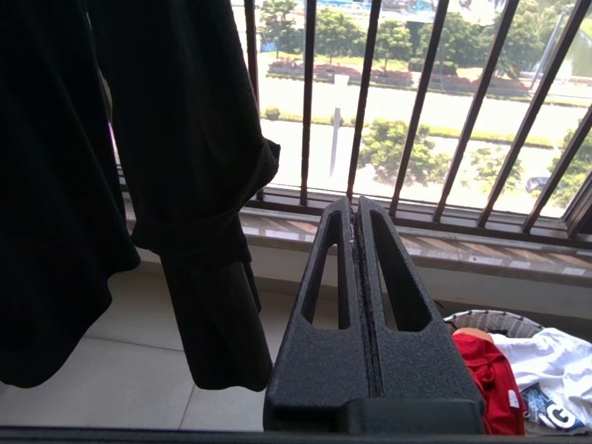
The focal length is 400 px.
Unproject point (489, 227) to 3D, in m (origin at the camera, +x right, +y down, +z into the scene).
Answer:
(0.541, 0.016, 1.088)

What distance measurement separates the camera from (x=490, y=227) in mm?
1091

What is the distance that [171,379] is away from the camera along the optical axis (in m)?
1.112

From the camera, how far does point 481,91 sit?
0.855 meters

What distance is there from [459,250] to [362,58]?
0.587 meters

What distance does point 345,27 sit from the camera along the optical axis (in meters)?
0.825

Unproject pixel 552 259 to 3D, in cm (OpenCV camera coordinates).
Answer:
(71.7, 10.4, 107.8)

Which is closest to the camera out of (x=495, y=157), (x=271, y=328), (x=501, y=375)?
(x=501, y=375)

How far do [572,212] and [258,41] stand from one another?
955 mm

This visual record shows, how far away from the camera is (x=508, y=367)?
73.5 centimetres

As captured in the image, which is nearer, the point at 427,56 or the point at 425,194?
the point at 427,56

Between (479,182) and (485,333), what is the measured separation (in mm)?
412

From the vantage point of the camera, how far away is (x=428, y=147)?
3.278 ft

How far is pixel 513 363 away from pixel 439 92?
0.607 metres

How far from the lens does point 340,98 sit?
941 millimetres

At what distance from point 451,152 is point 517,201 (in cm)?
26.8

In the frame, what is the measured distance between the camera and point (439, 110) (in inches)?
36.36

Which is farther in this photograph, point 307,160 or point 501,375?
point 307,160

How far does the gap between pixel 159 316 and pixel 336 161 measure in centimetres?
71.4

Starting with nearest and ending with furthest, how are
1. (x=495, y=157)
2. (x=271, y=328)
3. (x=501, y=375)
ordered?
(x=501, y=375)
(x=495, y=157)
(x=271, y=328)

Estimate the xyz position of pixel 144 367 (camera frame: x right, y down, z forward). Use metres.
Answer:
(-0.421, 0.406, 1.136)

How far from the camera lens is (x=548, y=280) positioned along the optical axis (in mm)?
1065

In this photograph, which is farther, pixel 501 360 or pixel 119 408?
pixel 119 408
